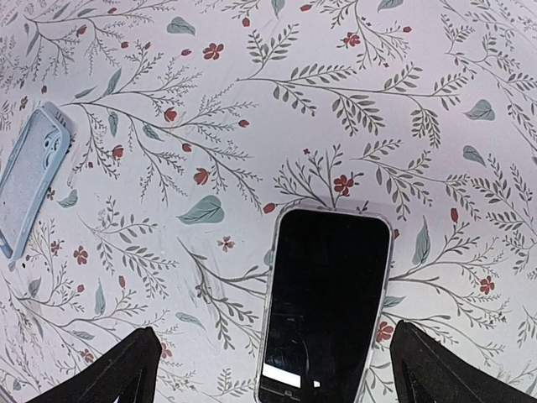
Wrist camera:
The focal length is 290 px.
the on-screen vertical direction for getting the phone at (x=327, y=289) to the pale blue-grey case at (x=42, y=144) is up
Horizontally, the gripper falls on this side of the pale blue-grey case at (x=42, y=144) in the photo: right
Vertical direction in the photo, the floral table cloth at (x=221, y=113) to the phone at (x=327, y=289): down.
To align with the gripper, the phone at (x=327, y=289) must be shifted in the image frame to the left.
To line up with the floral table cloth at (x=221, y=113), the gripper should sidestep left.
